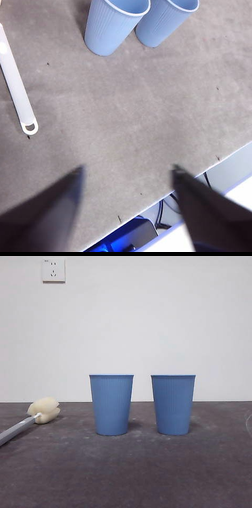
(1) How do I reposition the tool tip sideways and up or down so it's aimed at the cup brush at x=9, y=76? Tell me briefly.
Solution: Go 15.4 centimetres to the left and 1.9 centimetres up.
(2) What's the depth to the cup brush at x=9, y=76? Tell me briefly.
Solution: Roughly 31.8 centimetres from the viewpoint.
